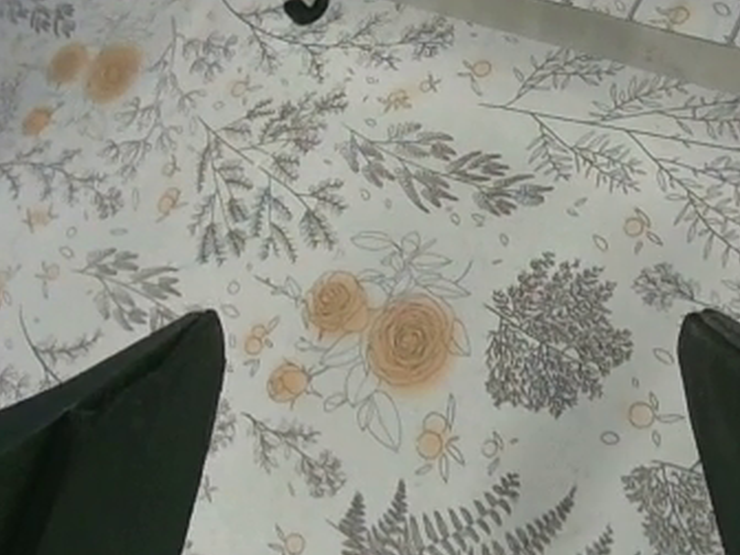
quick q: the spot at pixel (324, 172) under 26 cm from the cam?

no

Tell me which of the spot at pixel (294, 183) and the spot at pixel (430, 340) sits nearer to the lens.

the spot at pixel (430, 340)

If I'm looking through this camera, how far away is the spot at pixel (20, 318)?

around 46.2 cm

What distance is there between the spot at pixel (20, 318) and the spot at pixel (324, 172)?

around 18.2 cm

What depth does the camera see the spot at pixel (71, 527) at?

around 9.7 cm

